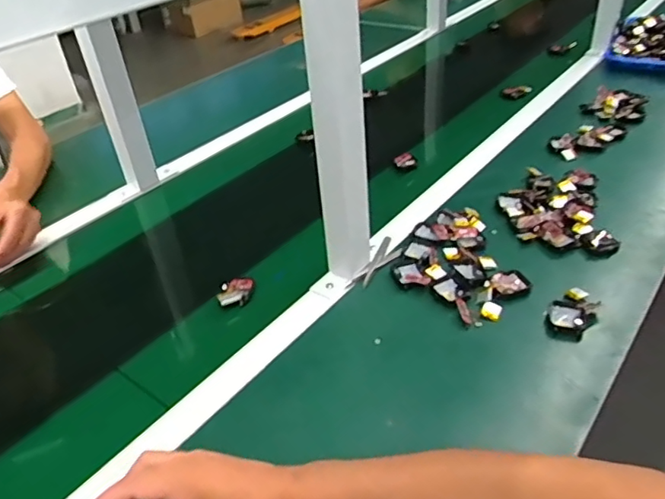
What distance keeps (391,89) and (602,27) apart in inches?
39.35

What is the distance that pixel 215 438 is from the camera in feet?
1.813

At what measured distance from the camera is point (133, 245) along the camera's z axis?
1353 mm

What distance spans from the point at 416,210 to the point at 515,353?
1.222 metres

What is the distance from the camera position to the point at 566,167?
2.791 feet

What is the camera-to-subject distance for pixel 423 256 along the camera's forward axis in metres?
0.692

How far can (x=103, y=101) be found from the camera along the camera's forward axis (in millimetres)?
823

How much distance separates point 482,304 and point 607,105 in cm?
53.3

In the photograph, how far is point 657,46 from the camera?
41.41 inches

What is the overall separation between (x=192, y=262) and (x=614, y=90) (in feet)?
2.663

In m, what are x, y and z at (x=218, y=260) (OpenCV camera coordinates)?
(-0.208, 0.020, 1.017)

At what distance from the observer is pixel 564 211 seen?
0.731 meters

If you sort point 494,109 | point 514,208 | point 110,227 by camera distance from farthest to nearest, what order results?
point 494,109, point 110,227, point 514,208

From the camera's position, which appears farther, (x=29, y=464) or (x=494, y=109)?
(x=494, y=109)

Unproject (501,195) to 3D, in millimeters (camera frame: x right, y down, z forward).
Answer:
(239, -76, 784)

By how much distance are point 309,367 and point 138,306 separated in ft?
3.082

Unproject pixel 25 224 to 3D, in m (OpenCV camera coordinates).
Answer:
(-0.413, -0.034, 0.748)

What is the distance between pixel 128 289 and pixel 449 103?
0.961 m

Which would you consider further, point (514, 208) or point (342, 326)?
point (514, 208)

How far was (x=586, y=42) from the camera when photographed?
1.124 meters

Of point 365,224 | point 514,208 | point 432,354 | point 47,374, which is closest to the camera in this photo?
point 432,354

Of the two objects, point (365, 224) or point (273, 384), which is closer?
point (273, 384)

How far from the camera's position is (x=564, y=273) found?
2.189 ft
